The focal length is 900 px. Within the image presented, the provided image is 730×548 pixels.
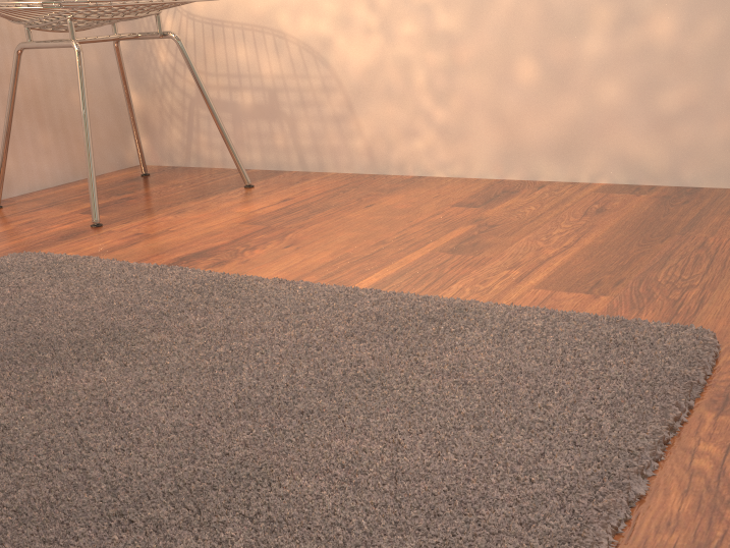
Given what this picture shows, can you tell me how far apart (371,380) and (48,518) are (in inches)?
15.0

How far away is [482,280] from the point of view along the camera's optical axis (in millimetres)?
1416

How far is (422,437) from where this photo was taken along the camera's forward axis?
0.87m

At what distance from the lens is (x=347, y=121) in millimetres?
2365

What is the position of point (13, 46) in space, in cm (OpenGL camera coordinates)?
(-91, 59, -239)

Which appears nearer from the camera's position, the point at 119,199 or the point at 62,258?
the point at 62,258

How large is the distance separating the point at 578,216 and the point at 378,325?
73 centimetres

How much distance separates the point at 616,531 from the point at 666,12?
145 centimetres

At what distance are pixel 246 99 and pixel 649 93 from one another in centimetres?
110

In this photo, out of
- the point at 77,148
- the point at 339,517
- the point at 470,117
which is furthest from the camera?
the point at 77,148

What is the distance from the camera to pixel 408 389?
3.24ft

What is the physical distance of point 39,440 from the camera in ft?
3.05

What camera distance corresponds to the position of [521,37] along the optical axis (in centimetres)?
206

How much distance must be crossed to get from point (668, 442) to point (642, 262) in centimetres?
63

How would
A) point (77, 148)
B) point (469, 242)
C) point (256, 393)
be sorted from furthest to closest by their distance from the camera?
1. point (77, 148)
2. point (469, 242)
3. point (256, 393)

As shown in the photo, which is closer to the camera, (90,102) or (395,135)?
(395,135)

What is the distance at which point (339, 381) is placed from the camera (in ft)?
3.33

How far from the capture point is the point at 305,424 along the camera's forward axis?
0.92 meters

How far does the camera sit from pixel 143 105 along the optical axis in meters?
2.72

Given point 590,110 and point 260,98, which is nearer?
point 590,110

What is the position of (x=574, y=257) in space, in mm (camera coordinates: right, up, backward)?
(351, 28, -1503)

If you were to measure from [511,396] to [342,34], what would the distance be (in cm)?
155

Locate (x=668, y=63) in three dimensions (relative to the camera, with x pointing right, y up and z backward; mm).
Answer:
(639, 441, -1913)
